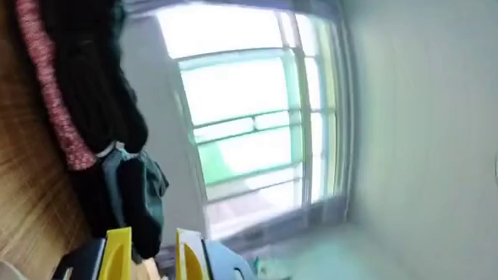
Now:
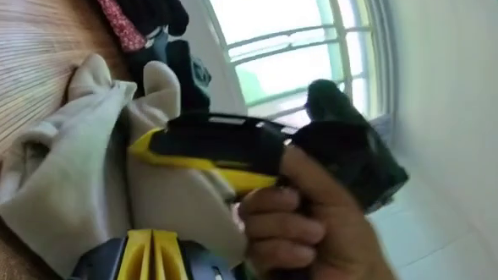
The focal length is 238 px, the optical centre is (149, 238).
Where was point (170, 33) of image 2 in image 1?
[125, 149]
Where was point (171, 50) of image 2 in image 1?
[123, 172]
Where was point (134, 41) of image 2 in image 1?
[82, 159]
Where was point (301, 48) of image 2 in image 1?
[264, 131]
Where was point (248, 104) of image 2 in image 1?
[207, 184]
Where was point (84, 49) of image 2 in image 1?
[1, 217]
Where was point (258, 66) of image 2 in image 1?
[221, 147]
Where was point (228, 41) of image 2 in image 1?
[194, 122]
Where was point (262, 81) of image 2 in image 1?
[224, 161]
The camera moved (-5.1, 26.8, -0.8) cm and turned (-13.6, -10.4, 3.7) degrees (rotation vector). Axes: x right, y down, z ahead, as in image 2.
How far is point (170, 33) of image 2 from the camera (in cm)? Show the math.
Match in image 1: (125, 149)
Lens distortion: too large to triangulate
Depth ~ 62.9 cm
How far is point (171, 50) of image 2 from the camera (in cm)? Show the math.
Match in image 1: (123, 172)
Lens distortion: too large to triangulate
Depth ~ 66.0 cm
